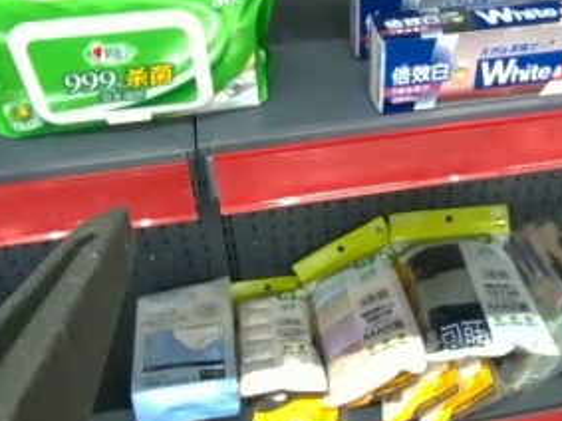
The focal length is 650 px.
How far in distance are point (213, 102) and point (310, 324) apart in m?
0.393

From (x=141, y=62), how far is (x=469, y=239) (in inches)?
19.21

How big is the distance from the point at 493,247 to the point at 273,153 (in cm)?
42.9

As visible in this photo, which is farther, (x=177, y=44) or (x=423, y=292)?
(x=423, y=292)

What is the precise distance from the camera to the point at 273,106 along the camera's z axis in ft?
1.507

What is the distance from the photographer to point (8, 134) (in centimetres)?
45.6

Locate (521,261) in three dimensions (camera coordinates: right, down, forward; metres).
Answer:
(0.295, 0.062, 0.781)

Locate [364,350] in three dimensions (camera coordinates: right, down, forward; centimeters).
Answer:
(9.1, 15.2, 70.0)

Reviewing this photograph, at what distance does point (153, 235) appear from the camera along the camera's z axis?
0.795 meters

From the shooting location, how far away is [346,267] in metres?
0.789

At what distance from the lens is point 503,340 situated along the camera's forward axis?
25.61 inches

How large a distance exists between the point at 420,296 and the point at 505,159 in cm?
31.6

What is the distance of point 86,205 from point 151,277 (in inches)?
16.12

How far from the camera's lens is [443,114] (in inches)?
17.07

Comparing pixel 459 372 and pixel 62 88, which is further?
pixel 459 372

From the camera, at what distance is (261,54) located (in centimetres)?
44.4

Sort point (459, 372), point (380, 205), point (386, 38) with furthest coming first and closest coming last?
point (380, 205) → point (459, 372) → point (386, 38)

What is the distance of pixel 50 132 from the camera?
1.482ft

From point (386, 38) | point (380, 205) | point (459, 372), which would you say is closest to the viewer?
point (386, 38)

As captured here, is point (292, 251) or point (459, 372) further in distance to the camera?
point (292, 251)

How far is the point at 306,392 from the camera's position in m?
0.713

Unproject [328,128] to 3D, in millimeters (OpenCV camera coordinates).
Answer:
(32, -53, 430)

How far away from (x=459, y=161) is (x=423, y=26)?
0.090m
